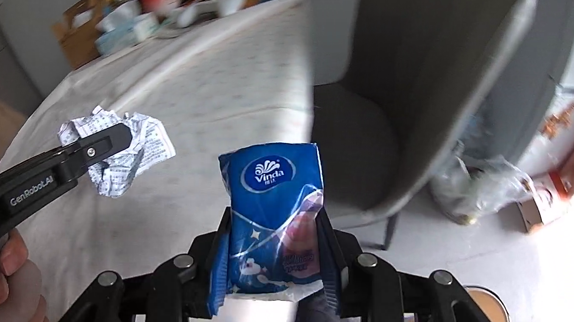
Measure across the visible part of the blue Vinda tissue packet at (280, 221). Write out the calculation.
Actual size ≈ 3.3 cm
Edge pixels: (231, 225), (314, 219)
Size in pixels = √((314 - 231)² + (225 - 219)²) = 83 px
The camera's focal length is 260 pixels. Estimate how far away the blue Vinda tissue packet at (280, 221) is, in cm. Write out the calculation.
Distance = focal length × actual size / size in pixels = 260 × 3.3 / 83 = 10.3 cm
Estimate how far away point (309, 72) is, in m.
0.33
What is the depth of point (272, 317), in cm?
15.0
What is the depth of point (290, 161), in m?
0.11
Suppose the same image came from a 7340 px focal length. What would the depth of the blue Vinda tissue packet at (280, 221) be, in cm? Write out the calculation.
Distance = focal length × actual size / size in pixels = 7340 × 3.3 / 83 = 291.8 cm
